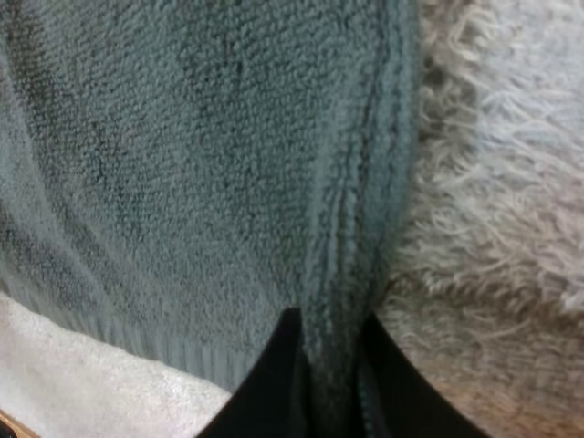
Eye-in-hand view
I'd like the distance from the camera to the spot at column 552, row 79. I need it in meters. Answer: 0.090
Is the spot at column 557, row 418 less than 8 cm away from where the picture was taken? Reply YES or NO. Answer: NO
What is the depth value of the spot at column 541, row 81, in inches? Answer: 3.5
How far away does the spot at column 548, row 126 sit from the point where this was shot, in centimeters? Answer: 9.0
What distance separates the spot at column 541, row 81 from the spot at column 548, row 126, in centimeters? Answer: 0.7
